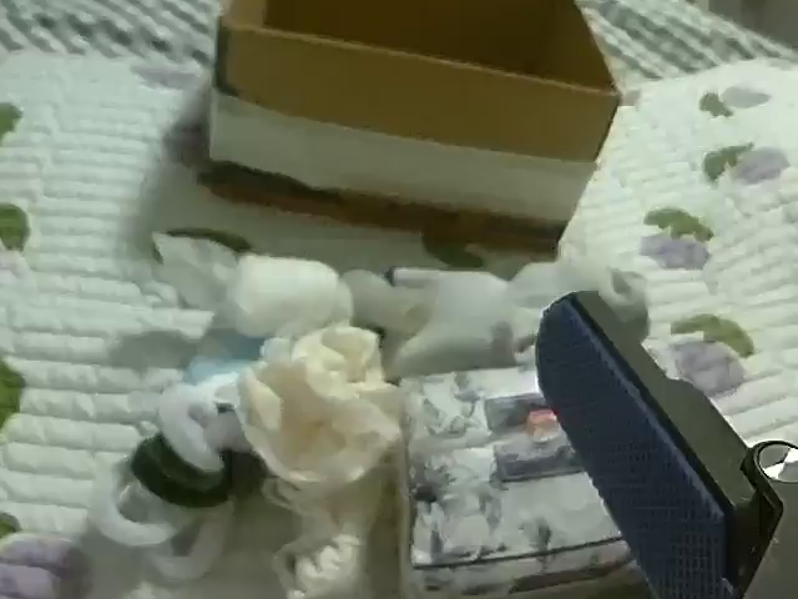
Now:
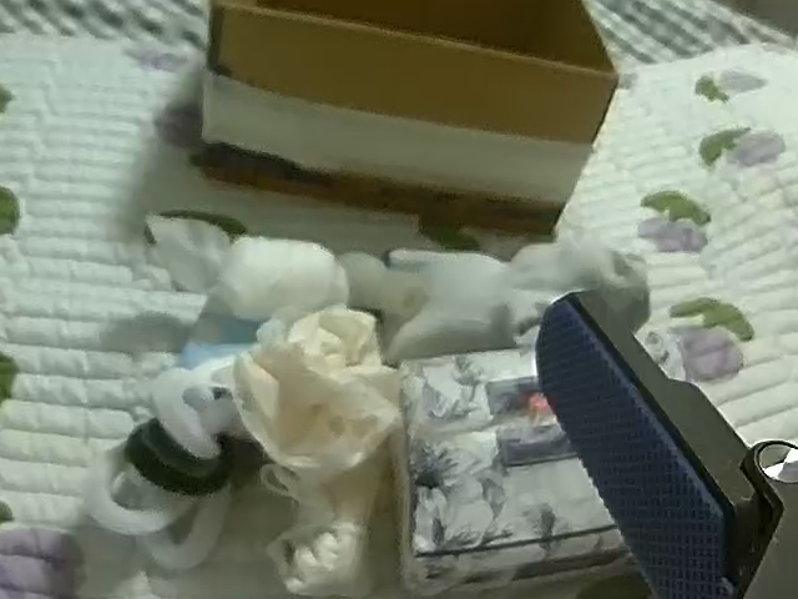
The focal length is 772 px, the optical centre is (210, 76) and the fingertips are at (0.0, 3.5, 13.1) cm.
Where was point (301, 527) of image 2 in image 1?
[303, 539]
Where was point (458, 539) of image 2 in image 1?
[456, 552]
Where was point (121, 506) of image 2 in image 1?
[127, 518]
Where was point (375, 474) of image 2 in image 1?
[377, 488]
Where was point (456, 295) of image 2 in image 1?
[459, 312]
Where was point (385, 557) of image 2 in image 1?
[386, 568]
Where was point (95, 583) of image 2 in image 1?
[101, 593]
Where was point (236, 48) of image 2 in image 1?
[242, 68]
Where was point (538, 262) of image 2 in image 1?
[540, 280]
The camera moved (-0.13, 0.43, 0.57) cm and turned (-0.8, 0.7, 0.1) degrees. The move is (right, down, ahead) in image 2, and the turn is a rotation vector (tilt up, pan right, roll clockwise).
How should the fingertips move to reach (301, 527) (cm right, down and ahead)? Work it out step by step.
In image 1: (303, 539)
Lens distortion: too large to triangulate
Depth ≈ 24.1 cm
Right of the camera ≈ 3.3 cm
Down from the camera ≈ 16.1 cm
From the fingertips = (right, down, depth) - fingertips = (3.3, 16.1, 24.1) - (0.0, 3.5, 13.1) = (3.3, 12.6, 11.0) cm
Would the fingertips close on that exact spot? no
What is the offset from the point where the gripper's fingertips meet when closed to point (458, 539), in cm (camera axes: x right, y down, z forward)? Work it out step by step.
In image 1: (456, 552)
Lens distortion: too large to triangulate
Depth ≈ 20.1 cm
Right of the camera ≈ 7.8 cm
Down from the camera ≈ 14.5 cm
From the fingertips = (right, down, depth) - fingertips = (7.8, 14.5, 20.1) - (0.0, 3.5, 13.1) = (7.8, 11.0, 7.0) cm
Would the fingertips close on that exact spot? no
